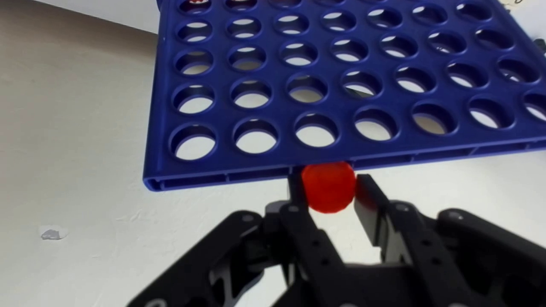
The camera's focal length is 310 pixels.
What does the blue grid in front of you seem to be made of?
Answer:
It seems to be made of plastic.
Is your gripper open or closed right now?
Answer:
My gripper is partly closed, with its fingers around a round red-orange piece.
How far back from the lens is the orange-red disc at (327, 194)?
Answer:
15.8 cm
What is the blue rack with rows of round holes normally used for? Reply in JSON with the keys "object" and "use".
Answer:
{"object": "blue rack with rows of round holes", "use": "playing a connect-four style game by dropping discs into its columns"}
